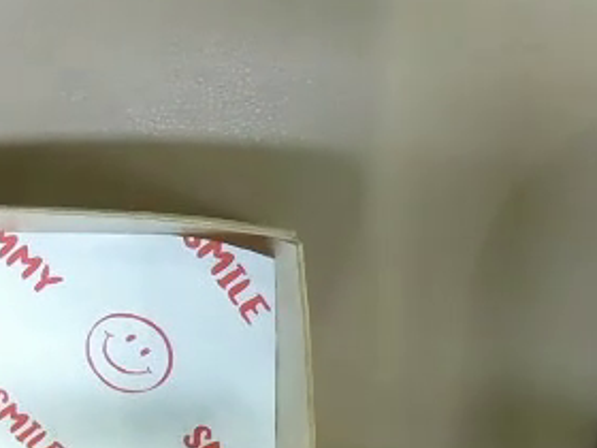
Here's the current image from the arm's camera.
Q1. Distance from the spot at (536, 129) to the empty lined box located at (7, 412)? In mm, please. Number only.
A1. 119

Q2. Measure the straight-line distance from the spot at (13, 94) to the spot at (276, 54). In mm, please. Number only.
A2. 49

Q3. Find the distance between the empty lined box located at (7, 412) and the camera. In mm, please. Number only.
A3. 153

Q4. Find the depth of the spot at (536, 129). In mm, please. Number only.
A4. 131

